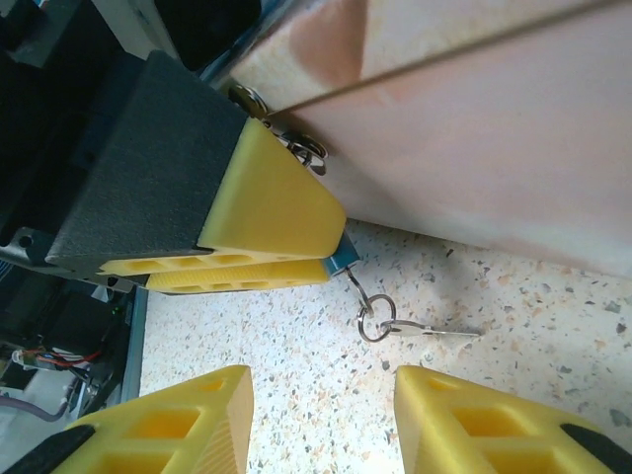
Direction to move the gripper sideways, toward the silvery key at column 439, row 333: right.
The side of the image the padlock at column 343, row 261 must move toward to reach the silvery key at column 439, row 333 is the right.
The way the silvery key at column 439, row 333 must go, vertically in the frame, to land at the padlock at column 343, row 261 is up.
